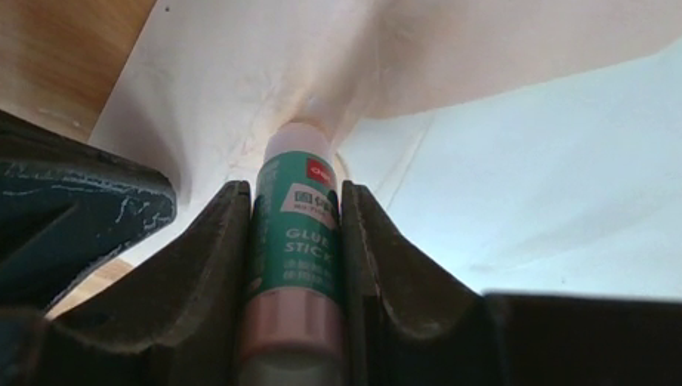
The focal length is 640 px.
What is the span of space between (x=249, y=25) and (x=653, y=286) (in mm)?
133

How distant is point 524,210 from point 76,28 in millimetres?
132

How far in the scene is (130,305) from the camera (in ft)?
0.256

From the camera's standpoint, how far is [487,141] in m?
0.169

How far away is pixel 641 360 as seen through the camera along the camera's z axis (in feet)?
0.114

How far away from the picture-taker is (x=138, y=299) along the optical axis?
0.081 meters

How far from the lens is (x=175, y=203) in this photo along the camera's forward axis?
18.0 centimetres

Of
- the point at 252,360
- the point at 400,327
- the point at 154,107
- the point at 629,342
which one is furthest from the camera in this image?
the point at 154,107

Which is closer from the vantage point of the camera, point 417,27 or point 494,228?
point 417,27

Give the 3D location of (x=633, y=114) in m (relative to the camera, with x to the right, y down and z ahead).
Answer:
(0.072, -0.020, 0.162)

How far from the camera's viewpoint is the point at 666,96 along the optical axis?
158mm

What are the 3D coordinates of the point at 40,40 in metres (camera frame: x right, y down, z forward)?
(-0.083, -0.042, 0.166)

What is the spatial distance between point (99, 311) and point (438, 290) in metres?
0.043

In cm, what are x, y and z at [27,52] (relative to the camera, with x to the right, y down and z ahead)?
(-8.8, -3.9, 16.8)

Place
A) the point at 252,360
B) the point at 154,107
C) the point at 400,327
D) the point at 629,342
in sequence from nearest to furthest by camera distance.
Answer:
1. the point at 629,342
2. the point at 400,327
3. the point at 252,360
4. the point at 154,107

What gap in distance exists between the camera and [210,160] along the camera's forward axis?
0.590 ft

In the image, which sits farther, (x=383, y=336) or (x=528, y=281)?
(x=528, y=281)

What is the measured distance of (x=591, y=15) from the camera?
0.150 meters

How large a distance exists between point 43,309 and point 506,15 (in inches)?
5.36

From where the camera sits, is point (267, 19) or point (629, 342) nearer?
point (629, 342)

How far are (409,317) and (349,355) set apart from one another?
1.32 inches

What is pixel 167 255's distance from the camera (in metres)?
0.098
